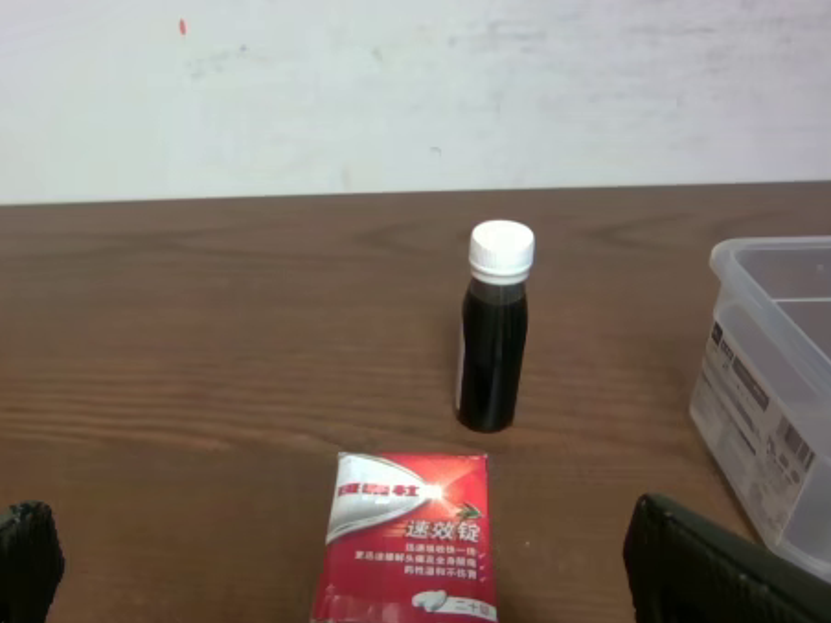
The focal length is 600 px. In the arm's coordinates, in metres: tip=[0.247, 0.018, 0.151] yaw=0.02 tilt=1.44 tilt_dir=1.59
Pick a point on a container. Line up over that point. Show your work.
Container: pixel (804, 386)
Going straight down, the gripper lands: below the image
Offset right in the image ≈ 0.184 m
Offset up in the image ≈ 0.116 m
Image right, in the arm's axes = (cos(yaw), sin(yaw)) = (cos(0.02), sin(0.02)) = (1.000, 0.020)
Image up, in the arm's axes = (-sin(yaw), cos(yaw)) = (-0.020, 1.000)
Move = offset right × image right + offset up × image up = 0.184 × (1.000, 0.020) + 0.116 × (-0.020, 1.000) = (0.182, 0.120) m
Goal = tip + move = (0.247, 0.018) + (0.182, 0.120) = (0.429, 0.138) m
Length of the move = √(0.182² + 0.120²) = 0.218 m
Lined up to begin with (within 0.02 m)? 0.218 ≥ 0.02, so no
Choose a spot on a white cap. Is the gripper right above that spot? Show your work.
White cap: pixel (500, 239)
Going straight down, the gripper lands: below the image
Offset right in the image ≈ 0.079 m
Offset up in the image ≈ 0.186 m
Image right, in the arm's axes = (cos(yaw), sin(yaw)) = (cos(0.02), sin(0.02)) = (1.000, 0.020)
Image up, in the arm's axes = (-sin(yaw), cos(yaw)) = (-0.020, 1.000)
Move = offset right × image right + offset up × image up = 0.079 × (1.000, 0.020) + 0.186 × (-0.020, 1.000) = (0.075, 0.188) m
Goal = tip + move = (0.247, 0.018) + (0.075, 0.188) = (0.322, 0.206) m
Length of the move = √(0.075² + 0.188²) = 0.202 m
Lined up (within 0.02 m)? 0.202 ≥ 0.02, so no
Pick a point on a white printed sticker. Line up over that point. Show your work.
White printed sticker: pixel (754, 441)
Going straight down, the gripper lands: below the image
Offset right in the image ≈ 0.190 m
Offset up in the image ≈ 0.131 m
Image right, in the arm's axes = (cos(yaw), sin(yaw)) = (cos(0.02), sin(0.02)) = (1.000, 0.020)
Image up, in the arm's axes = (-sin(yaw), cos(yaw)) = (-0.020, 1.000)
Move = offset right × image right + offset up × image up = 0.190 × (1.000, 0.020) + 0.131 × (-0.020, 1.000) = (0.187, 0.135) m
Goal = tip + move = (0.247, 0.018) + (0.187, 0.135) = (0.434, 0.153) m
Length of the move = √(0.187² + 0.135²) = 0.231 m
Lined up to begin with (within 0.02 m)? 0.231 ≥ 0.02, so no
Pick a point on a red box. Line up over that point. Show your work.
Red box: pixel (407, 581)
Going straight down, the gripper lands: below the image
Offset right in the image ≈ 0.023 m
Offset up in the image ≈ 0.055 m
Image right, in the arm's axes = (cos(yaw), sin(yaw)) = (cos(0.02), sin(0.02)) = (1.000, 0.020)
Image up, in the arm's axes = (-sin(yaw), cos(yaw)) = (-0.020, 1.000)
Move = offset right × image right + offset up × image up = 0.023 × (1.000, 0.020) + 0.055 × (-0.020, 1.000) = (0.022, 0.055) m
Goal = tip + move = (0.247, 0.018) + (0.022, 0.055) = (0.269, 0.073) m
Length of the move = √(0.022² + 0.055²) = 0.059 m
Lined up to begin with (within 0.02 m)? 0.059 ≥ 0.02, so no
